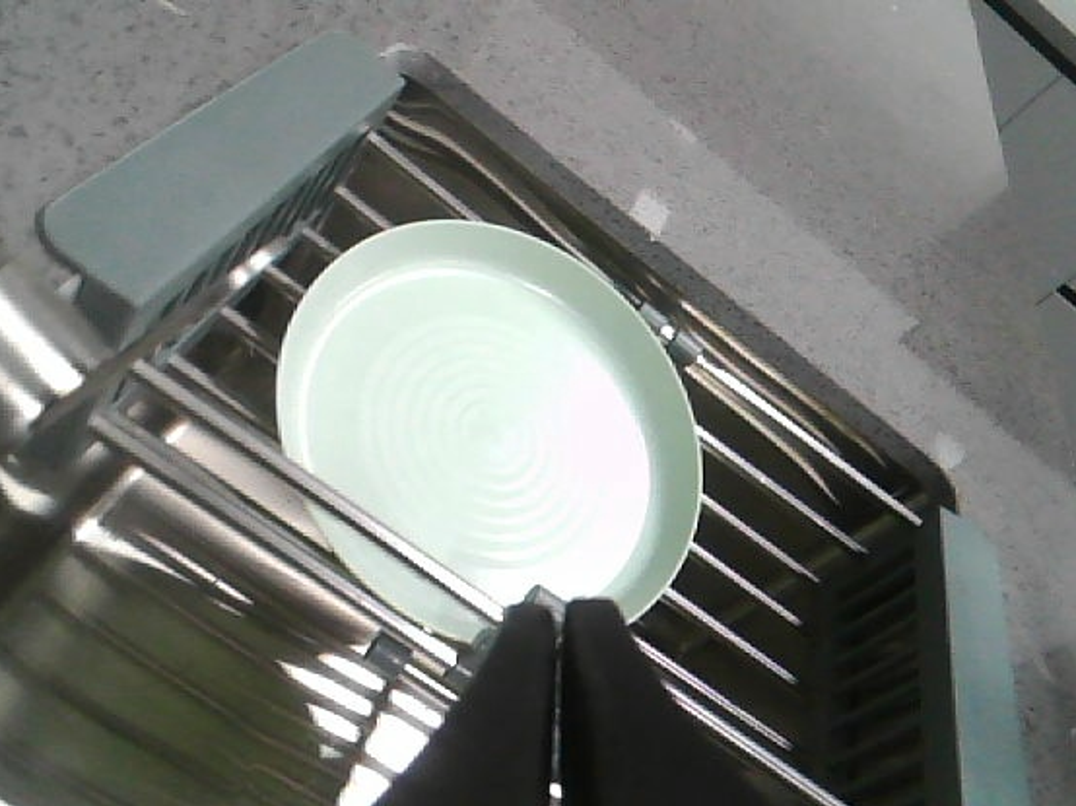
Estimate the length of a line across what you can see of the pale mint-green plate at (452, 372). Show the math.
Actual size ≈ 18.4 cm
Endpoints: (317, 280), (691, 535)
Size in the image = √((691 - 317)² + (535 - 280)²) = 453 px
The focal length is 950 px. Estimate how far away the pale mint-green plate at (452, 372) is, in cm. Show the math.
Distance = focal length · actual size / size in the image = 950 · 18.4 / 453 = 38.6 cm
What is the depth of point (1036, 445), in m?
0.59
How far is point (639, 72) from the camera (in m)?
0.58
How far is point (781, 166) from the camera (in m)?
0.62
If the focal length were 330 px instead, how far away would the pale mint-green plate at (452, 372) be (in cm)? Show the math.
Distance = focal length · actual size / size in the image = 330 · 18.4 / 453 = 13.4 cm
